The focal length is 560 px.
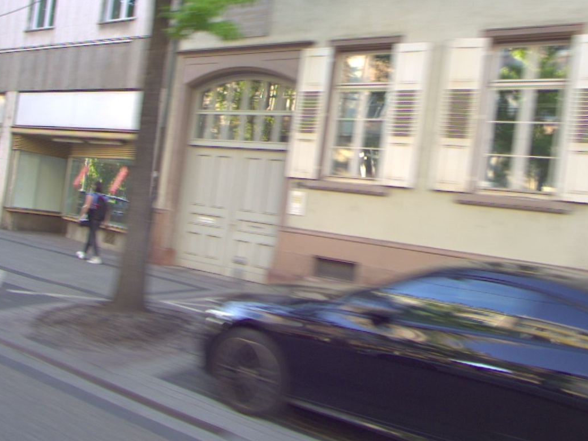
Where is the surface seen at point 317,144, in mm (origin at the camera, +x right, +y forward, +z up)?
(445, 10279, 1355)

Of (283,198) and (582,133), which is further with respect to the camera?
(283,198)

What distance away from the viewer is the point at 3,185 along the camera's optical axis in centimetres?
1610

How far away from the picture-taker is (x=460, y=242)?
28.6 ft

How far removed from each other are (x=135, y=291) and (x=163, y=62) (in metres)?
2.60

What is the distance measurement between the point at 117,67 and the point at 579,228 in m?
10.8

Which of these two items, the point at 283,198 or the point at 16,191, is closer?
the point at 283,198

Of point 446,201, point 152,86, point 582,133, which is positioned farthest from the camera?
point 446,201

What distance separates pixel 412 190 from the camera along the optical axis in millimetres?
9195

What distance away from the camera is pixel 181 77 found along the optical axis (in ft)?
40.9

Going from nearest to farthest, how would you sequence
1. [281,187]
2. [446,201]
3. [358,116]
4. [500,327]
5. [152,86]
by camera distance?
[500,327]
[152,86]
[446,201]
[358,116]
[281,187]

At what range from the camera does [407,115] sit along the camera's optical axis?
9.31 m

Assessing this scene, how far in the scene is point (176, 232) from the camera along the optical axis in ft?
41.2

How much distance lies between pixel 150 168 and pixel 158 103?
75 centimetres

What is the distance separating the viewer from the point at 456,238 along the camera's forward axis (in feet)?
28.7

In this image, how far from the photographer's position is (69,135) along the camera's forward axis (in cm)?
1443

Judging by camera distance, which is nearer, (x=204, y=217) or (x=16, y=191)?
(x=204, y=217)

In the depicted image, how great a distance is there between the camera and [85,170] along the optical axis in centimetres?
1493

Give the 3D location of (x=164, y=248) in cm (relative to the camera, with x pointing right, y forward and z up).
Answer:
(-283, 1236, -58)

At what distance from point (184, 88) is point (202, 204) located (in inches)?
97.9

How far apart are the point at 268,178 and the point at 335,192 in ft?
6.09

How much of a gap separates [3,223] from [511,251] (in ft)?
45.5

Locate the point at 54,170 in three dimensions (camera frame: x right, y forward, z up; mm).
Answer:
(-7308, 17354, 1460)
